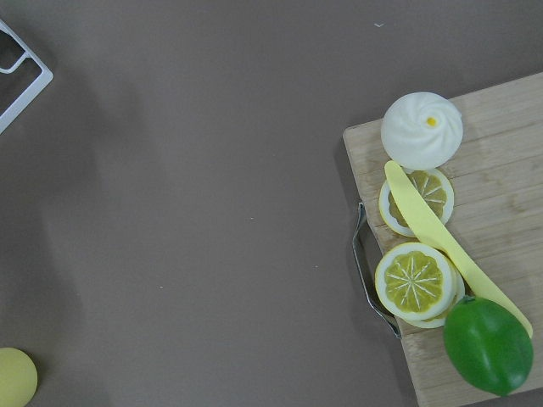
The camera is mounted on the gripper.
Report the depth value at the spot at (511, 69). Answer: 32.9 centimeters
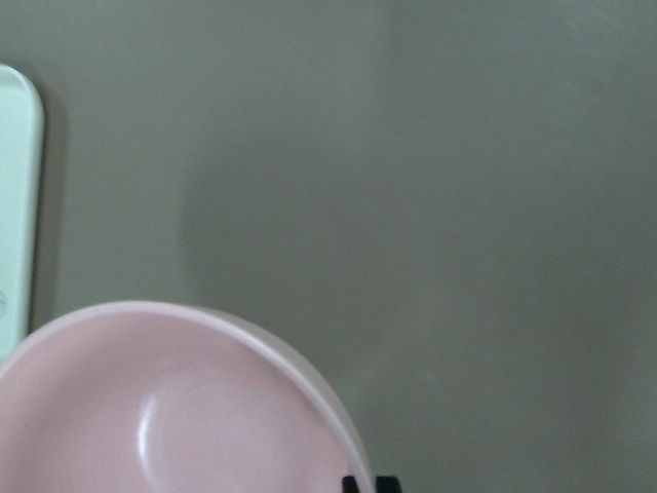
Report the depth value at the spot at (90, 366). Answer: 18.5 centimeters
